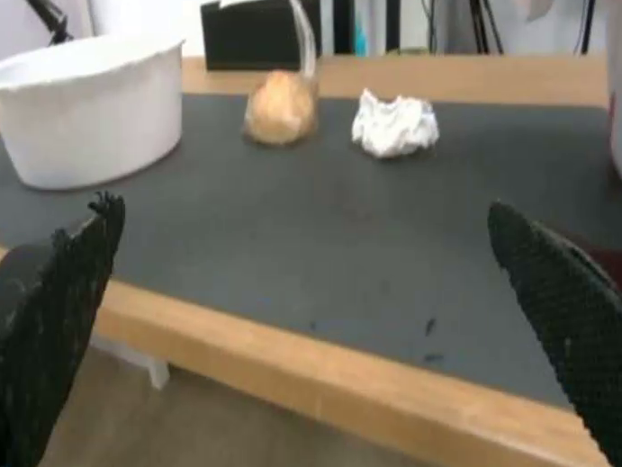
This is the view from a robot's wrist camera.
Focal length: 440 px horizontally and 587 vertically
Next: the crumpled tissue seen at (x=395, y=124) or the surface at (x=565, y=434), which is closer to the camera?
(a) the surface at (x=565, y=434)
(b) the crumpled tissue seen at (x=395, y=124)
(a)
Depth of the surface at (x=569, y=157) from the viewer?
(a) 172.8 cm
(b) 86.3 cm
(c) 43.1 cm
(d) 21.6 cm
(c)
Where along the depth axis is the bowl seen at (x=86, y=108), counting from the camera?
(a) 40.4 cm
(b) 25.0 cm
(a)
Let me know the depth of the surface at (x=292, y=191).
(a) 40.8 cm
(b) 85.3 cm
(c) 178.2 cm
(a)
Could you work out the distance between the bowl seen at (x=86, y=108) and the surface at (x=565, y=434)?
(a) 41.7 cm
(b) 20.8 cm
(a)
